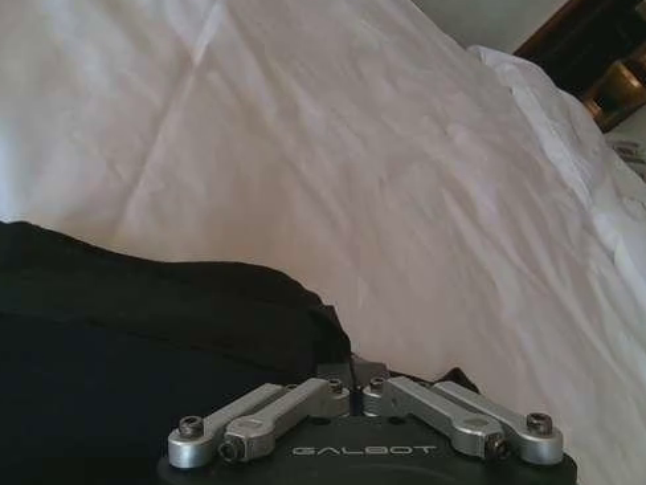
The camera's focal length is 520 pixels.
[request] Is the black fabric @ column 93, row 366 nearer than 10 cm to the camera or not?
[reply] Nope.
[request] Depth of pixel column 310, row 150 from the viewer? Give it in cm. Just the number.
[reply] 48.6
[request] Camera distance of pixel column 505, row 93? Give it in cm. Just the number.
[reply] 135.5
[request] Does pixel column 299, row 235 sit beyond the 70 cm mark from the camera?
[reply] Nope.
[request] Estimate depth: pixel column 248, row 224. Give it in cm. Just the number.
[reply] 35.4
[request] Which is at less depth: pixel column 196, row 257 or pixel column 501, row 249?
[reply] pixel column 196, row 257
